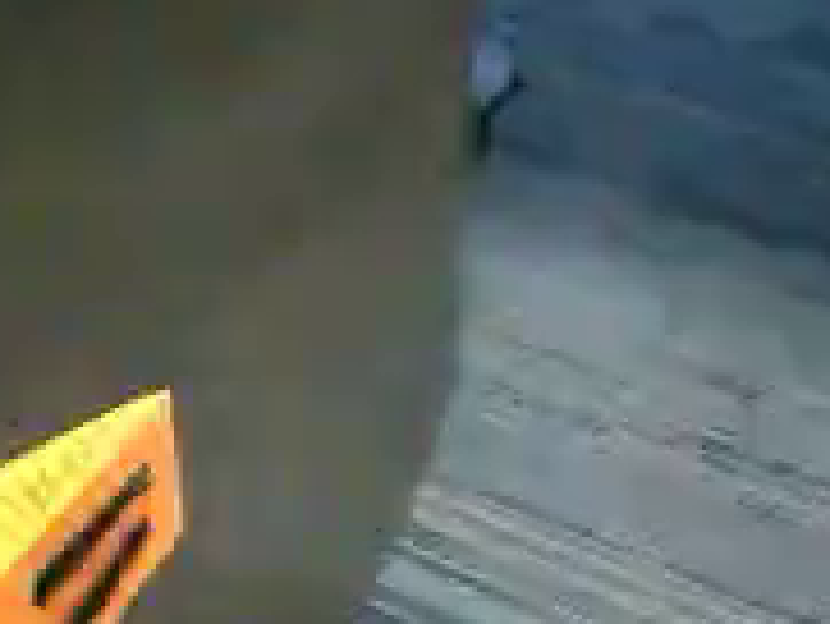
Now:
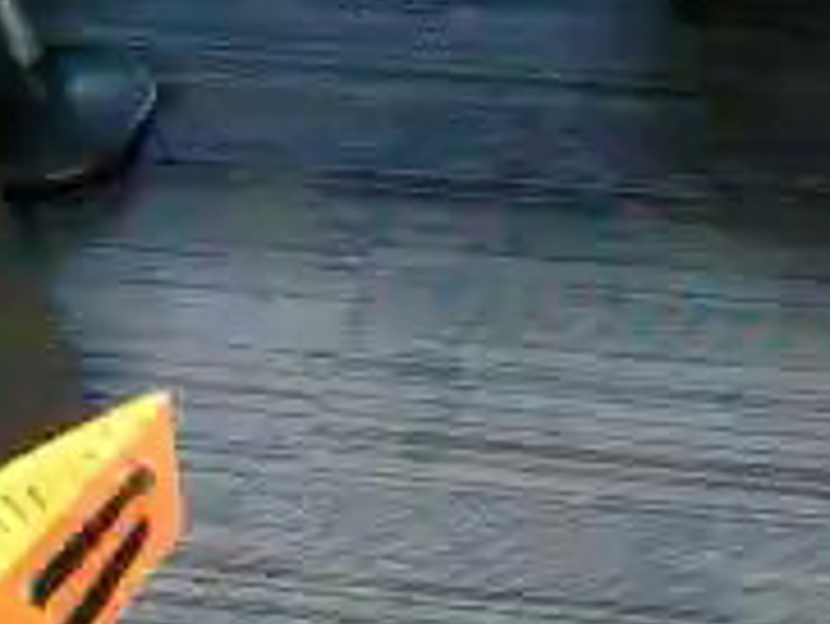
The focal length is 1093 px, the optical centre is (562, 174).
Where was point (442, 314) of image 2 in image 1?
[752, 338]
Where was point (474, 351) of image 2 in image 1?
[778, 383]
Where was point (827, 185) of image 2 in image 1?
out of view
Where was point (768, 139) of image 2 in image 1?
out of view
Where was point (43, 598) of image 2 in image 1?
on the gripper
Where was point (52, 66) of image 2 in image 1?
hidden
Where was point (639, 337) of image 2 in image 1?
out of view
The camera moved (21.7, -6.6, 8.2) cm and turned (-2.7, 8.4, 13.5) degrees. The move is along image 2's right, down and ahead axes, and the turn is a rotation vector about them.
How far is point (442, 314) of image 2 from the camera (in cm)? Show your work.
Match in image 1: (752, 338)
Lens distortion: small
With the camera's turn undone = (752, 338) rotated by (2.7, -8.4, -13.5) degrees = (617, 255)
Shift in x = 617 - 442 = 175 px
Pixels from centre = 617 - 562 = 55 px
Depth = (focal length * move right - pixels from centre * move ahead) / shift = (1093 * 21.7 - 55 * 8.2) / 175 = (23718.1 - 451) / 175 = 23267.1 / 175 = 133.0 cm
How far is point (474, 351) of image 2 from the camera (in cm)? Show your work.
Match in image 1: (778, 383)
Lens distortion: small
With the camera's turn undone = (778, 383) rotated by (2.7, -8.4, -13.5) degrees = (651, 291)
Shift in x = 651 - 474 = 177 px
Pixels from centre = 651 - 562 = 89 px
Depth = (focal length * move right - pixels from centre * move ahead) / shift = (1093 * 21.7 - 89 * 8.2) / 177 = (23718.1 - 729.8) / 177 = 22988.3 / 177 = 129.9 cm
